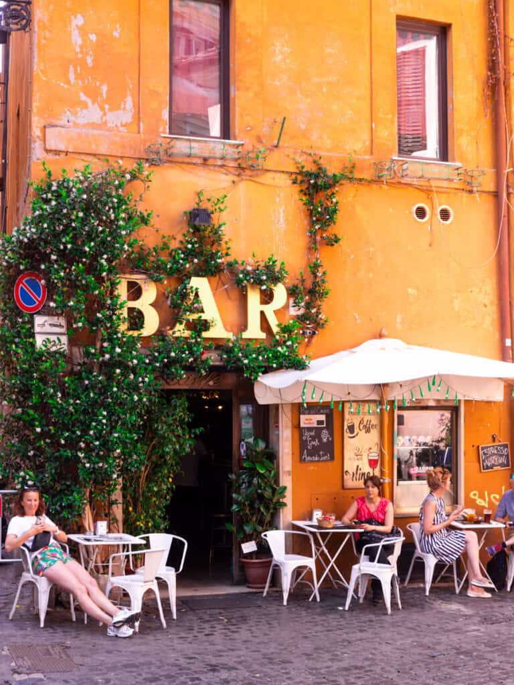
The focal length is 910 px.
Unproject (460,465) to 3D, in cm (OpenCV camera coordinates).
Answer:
(248, 149, 1110)

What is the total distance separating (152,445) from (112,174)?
288cm

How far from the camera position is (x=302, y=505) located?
10367mm

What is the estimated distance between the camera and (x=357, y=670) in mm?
7172

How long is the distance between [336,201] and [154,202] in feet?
7.07

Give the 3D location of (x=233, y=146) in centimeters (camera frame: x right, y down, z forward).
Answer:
(-26, -223, 1036)

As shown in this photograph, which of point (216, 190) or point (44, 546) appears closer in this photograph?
point (44, 546)

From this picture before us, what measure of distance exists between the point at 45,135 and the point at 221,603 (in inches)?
206

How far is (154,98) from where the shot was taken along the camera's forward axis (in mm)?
10039

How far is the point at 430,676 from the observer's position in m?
7.05

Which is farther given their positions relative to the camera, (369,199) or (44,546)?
(369,199)

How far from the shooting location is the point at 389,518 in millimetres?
9789

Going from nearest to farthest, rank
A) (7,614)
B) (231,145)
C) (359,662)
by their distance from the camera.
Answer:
(359,662) → (7,614) → (231,145)

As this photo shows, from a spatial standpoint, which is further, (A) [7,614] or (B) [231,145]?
(B) [231,145]

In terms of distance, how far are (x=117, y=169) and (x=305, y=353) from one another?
293cm

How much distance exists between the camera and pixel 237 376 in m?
10.5

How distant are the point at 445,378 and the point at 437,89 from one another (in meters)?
3.88

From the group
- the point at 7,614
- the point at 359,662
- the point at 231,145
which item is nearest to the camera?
the point at 359,662

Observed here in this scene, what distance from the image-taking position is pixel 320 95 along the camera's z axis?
35.4 ft

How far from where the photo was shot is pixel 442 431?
441 inches

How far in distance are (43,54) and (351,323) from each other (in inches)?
178

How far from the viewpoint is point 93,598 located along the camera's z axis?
26.5 feet

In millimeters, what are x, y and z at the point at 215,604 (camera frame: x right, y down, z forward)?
(-429, 2732, 9516)
